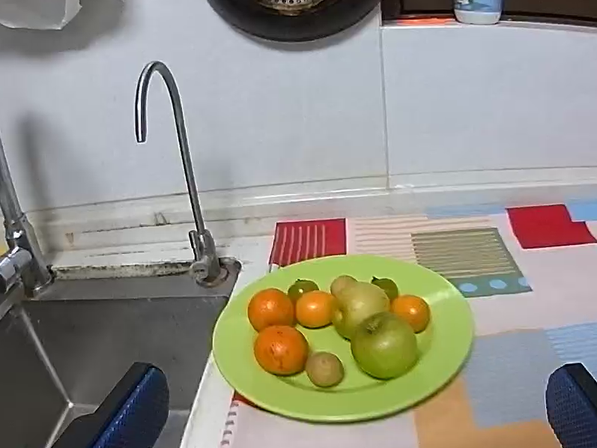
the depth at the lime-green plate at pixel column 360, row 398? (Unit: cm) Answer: 31.3 cm
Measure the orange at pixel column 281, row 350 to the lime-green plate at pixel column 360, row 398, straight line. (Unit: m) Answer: 0.069 m
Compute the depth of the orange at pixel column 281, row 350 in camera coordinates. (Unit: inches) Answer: 13.1 in
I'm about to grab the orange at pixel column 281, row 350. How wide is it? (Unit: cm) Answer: 4.1 cm
